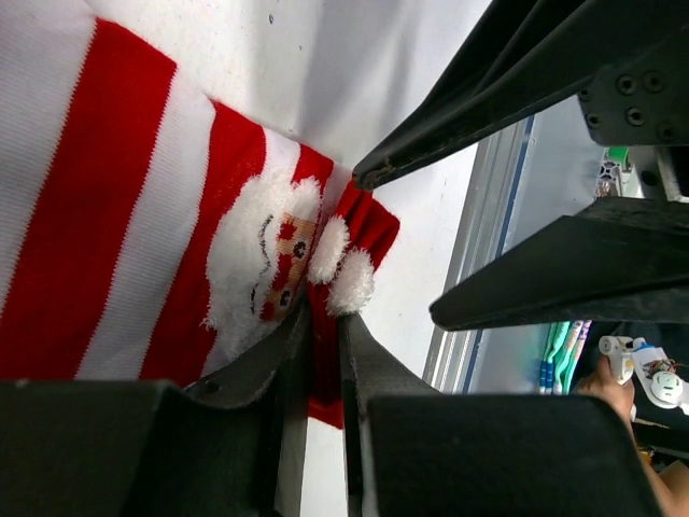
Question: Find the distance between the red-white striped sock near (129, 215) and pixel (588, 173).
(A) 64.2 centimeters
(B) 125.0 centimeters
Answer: A

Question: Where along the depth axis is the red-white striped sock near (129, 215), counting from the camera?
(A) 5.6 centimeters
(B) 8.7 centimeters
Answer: B

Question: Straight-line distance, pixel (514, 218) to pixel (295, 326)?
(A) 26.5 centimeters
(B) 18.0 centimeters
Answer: A

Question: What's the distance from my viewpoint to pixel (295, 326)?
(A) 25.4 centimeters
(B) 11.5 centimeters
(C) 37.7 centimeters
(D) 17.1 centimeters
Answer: B

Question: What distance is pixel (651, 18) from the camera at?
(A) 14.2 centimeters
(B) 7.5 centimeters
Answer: B

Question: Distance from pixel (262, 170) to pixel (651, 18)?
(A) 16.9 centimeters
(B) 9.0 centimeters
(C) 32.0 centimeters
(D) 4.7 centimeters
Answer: B

